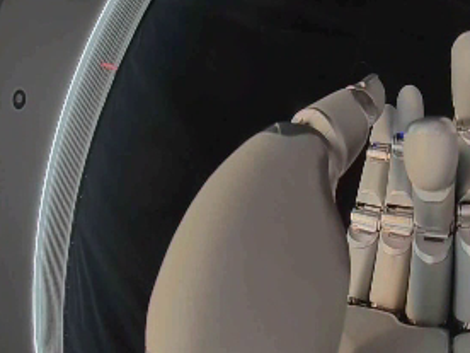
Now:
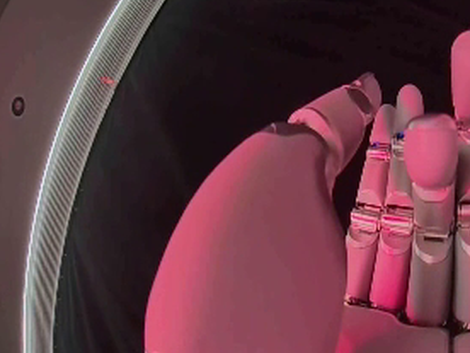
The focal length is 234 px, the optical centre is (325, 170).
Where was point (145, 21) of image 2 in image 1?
[143, 2]
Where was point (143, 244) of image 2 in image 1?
[150, 223]
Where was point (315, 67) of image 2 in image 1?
[318, 38]
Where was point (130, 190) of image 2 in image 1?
[134, 170]
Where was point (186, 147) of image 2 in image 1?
[189, 124]
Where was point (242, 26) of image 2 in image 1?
[242, 1]
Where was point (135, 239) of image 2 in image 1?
[141, 219]
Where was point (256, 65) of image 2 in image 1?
[257, 39]
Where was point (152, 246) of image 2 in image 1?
[158, 224]
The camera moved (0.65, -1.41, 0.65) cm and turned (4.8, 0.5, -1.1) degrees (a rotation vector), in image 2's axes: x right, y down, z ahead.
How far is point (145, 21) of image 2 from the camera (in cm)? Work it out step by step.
Same point in image 1: (143, 2)
Lens distortion: too large to triangulate
Estimated depth ≈ 100.1 cm
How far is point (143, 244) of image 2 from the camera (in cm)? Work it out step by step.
Same point in image 1: (150, 223)
Lens distortion: too large to triangulate
Estimated depth ≈ 67.5 cm
